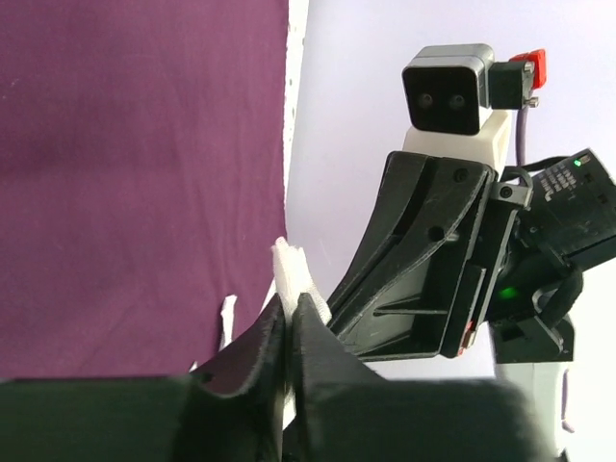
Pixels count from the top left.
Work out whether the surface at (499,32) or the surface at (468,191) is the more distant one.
The surface at (499,32) is more distant.

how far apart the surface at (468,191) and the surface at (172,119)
Roughly 246 millimeters.

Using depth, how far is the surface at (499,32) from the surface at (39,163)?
~776 millimeters

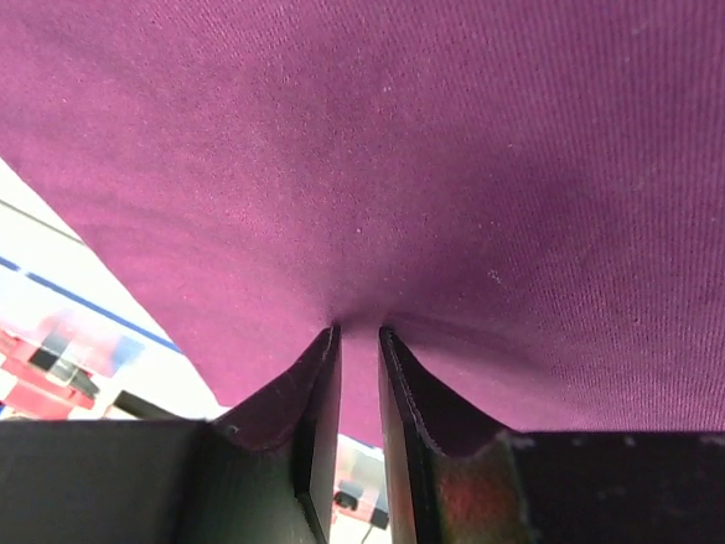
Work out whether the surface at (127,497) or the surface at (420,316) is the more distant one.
The surface at (420,316) is more distant.

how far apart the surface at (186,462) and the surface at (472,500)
Roughly 22 millimeters.

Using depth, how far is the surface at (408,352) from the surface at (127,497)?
~93 millimeters

